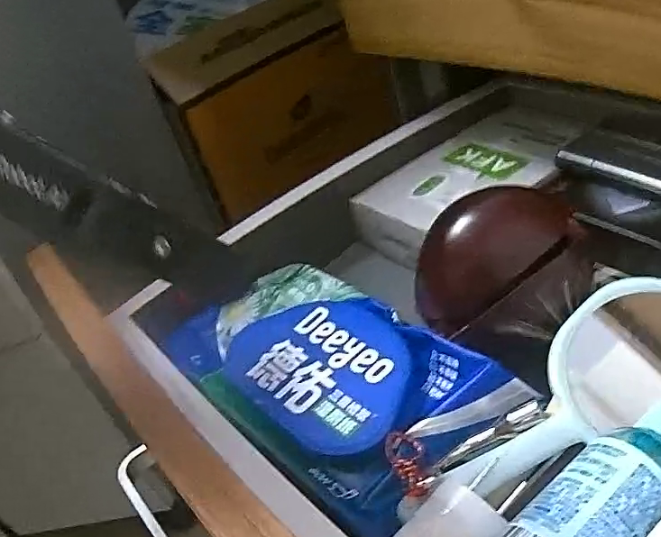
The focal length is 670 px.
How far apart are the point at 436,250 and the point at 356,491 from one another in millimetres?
111

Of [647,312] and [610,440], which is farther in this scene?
[647,312]

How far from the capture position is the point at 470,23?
14.22 inches

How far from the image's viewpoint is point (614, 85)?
29.8 centimetres

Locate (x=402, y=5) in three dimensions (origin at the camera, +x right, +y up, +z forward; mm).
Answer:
(38, 167, 400)

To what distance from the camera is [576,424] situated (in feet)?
0.758

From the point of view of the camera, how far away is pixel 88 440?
650 millimetres

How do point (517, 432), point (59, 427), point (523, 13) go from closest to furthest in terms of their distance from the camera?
point (517, 432) < point (523, 13) < point (59, 427)

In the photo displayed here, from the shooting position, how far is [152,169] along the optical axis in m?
0.888

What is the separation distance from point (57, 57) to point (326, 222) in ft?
1.602

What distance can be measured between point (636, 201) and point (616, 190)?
1.7cm

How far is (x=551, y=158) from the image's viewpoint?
16.29 inches

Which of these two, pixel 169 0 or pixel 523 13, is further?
pixel 169 0

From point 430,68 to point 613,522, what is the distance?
1.205ft

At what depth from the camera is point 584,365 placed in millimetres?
252

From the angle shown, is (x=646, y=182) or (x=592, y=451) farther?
(x=646, y=182)

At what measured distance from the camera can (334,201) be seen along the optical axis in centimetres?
43.7

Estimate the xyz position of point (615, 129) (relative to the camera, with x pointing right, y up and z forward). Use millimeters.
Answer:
(175, 96, 396)

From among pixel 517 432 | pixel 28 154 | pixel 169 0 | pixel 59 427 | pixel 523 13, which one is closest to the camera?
pixel 28 154

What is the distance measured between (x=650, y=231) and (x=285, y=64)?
0.746 metres

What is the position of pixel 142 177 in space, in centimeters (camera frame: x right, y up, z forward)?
(-25.1, 12.8, 86.5)

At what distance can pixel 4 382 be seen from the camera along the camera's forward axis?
1.989 ft

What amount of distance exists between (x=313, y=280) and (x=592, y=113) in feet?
0.752
